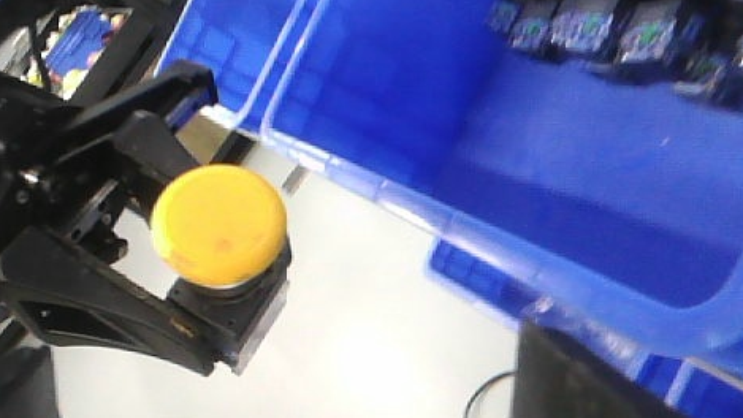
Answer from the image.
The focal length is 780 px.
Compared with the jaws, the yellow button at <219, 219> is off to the left.
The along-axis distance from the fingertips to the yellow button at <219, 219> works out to 101 millimeters.
